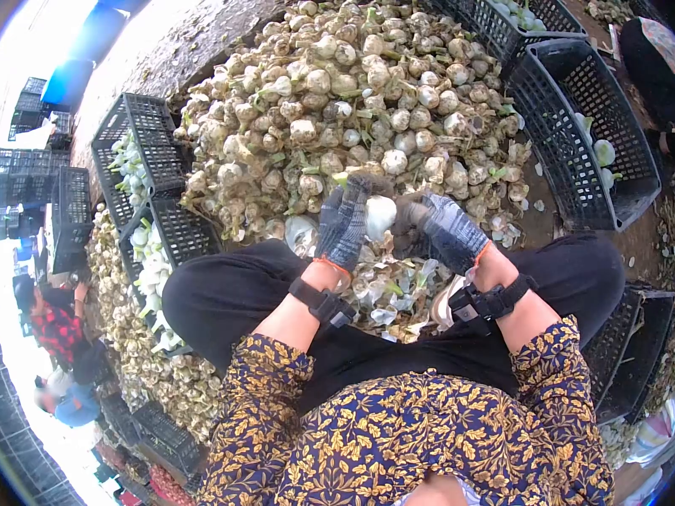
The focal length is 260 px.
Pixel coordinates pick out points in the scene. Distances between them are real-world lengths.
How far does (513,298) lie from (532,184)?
510mm

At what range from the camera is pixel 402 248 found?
31.7 centimetres

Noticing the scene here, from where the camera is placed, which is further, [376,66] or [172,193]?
[172,193]

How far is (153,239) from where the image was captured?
618 millimetres

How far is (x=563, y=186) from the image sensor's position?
0.473 m

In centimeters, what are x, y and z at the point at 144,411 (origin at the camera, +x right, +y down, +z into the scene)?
(-127.5, 104.3, 110.2)

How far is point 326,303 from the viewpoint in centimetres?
31.6

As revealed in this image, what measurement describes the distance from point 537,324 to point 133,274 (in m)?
1.061

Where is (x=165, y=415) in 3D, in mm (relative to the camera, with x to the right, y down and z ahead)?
(-1018, 957, 1045)

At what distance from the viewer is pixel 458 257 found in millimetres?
267

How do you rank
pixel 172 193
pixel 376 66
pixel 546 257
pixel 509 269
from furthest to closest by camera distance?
pixel 172 193 → pixel 376 66 → pixel 546 257 → pixel 509 269

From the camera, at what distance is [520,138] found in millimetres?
531

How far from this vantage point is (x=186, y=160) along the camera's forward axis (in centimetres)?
77.7

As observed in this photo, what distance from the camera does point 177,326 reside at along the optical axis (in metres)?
0.292

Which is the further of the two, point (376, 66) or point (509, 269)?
point (376, 66)

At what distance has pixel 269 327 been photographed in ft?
0.964

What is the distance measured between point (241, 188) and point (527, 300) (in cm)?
68.0

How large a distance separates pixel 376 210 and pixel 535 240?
0.553m

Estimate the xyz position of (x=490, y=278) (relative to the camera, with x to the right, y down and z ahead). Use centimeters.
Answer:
(17.2, 2.9, 25.6)

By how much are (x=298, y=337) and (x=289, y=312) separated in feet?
0.118

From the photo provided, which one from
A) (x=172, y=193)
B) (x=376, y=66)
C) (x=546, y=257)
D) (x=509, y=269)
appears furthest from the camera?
(x=172, y=193)

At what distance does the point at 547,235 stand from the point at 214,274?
2.611 feet

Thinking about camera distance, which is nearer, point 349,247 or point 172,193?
point 349,247
